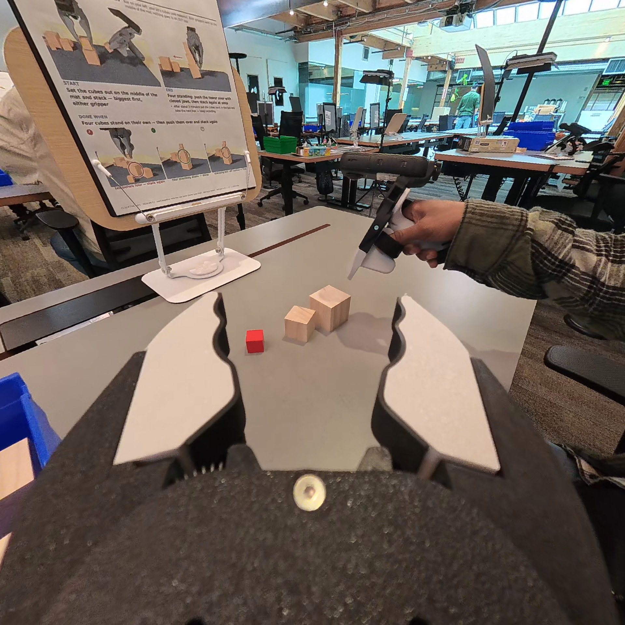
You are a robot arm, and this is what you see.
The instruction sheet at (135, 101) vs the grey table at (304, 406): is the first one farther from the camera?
Yes.
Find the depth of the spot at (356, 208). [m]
Roughly 3.499 meters.
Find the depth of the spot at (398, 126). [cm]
Roughly 335.8 centimeters.
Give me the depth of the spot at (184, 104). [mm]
Roughly 437 millimeters.
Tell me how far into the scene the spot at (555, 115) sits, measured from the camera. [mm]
Roughly 4396 millimeters.
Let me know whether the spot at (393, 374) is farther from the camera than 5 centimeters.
Yes.
